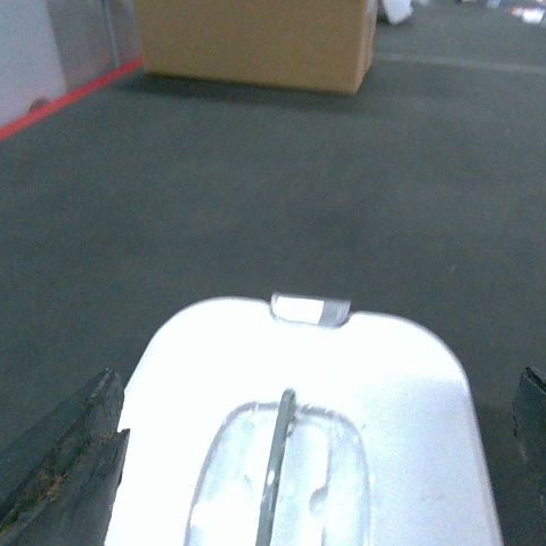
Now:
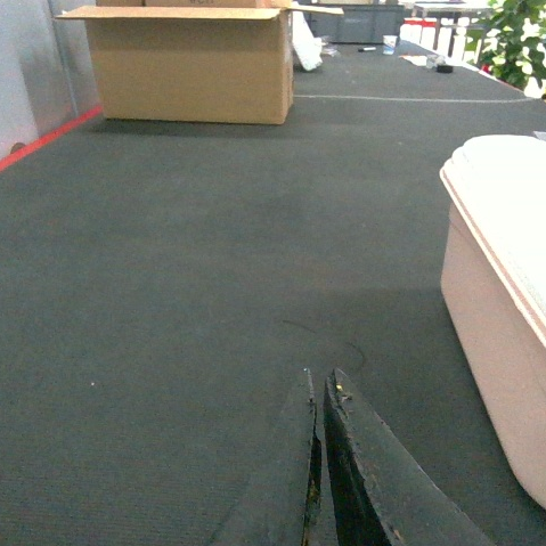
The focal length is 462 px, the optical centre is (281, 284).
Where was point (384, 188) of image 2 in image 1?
[483, 204]
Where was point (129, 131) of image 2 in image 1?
[169, 92]
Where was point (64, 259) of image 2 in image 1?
[34, 283]
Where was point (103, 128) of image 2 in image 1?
[141, 85]
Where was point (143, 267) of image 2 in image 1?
[131, 310]
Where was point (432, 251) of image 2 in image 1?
out of view
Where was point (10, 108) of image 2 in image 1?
[31, 58]
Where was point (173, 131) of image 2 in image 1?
[221, 96]
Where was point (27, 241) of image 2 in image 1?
[0, 247]
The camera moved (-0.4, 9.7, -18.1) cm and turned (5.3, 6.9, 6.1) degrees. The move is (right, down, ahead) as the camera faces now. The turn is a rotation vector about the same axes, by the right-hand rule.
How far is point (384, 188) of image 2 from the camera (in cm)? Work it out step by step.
Match in image 1: (483, 204)
Lens distortion: small
With the camera's turn undone = (483, 204) rotated by (-5.3, -6.9, -6.1) degrees = (411, 233)
Shift in y = 233 − 188 = 45 px
Pixels from centre = 233 − 284 = -51 px
Depth = (focal length × move down − pixels from centre × move ahead) / shift = (462 × 9.7 − (-51) × (-18.1)) / 45 = (4481.4 − 923.1) / 45 = 3558.3 / 45 = 79.1 cm
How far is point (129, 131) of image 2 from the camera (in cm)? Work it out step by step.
Match in image 1: (169, 92)
Lens distortion: small
With the camera's turn undone = (169, 92) rotated by (-5.3, -6.9, -6.1) degrees = (95, 150)
Shift in x = 95 − 129 = -34 px
Pixels from centre = 95 − 281 = -186 px
Depth = (focal length × move right − pixels from centre × move ahead) / shift = (462 × (-0.4) − (-186) × (-18.1)) / (-34) = (-184.8 − 3366.6) / (-34) = -3551.4 / (-34) = 104.5 cm
